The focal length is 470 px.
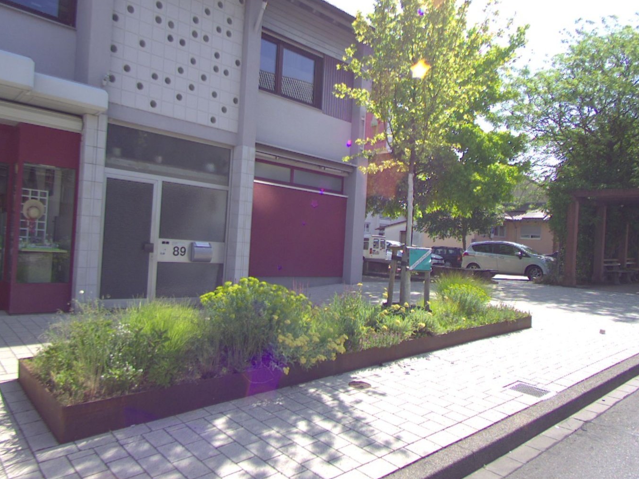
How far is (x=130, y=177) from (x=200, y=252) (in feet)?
5.76

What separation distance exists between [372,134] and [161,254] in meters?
3.98

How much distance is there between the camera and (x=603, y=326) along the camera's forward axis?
8.30 m

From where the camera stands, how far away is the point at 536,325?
25.6 ft

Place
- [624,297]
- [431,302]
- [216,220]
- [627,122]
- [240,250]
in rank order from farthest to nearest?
[627,122], [624,297], [240,250], [216,220], [431,302]

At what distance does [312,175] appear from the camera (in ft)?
36.1

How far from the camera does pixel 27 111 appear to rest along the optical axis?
6.18 meters

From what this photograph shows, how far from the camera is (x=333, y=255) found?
11.3 m

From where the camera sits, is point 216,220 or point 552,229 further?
point 552,229

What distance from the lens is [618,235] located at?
18.4m

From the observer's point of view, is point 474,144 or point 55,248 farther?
point 474,144

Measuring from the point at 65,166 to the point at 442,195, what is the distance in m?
11.4

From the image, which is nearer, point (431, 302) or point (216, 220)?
point (431, 302)

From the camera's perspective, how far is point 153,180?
7.70m

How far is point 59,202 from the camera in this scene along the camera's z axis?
21.0 feet

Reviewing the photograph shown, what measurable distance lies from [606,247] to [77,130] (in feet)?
55.9

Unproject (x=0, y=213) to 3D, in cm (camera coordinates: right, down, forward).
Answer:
(-569, -44, 804)

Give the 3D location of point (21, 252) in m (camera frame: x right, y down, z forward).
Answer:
(-4.50, 0.19, 6.83)

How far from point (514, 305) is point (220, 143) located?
671cm

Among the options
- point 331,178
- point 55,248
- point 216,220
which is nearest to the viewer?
point 55,248

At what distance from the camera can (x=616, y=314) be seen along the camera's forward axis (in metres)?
9.93

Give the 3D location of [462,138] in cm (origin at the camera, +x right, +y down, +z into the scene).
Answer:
(424, -289, 1440)

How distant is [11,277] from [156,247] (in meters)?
2.16
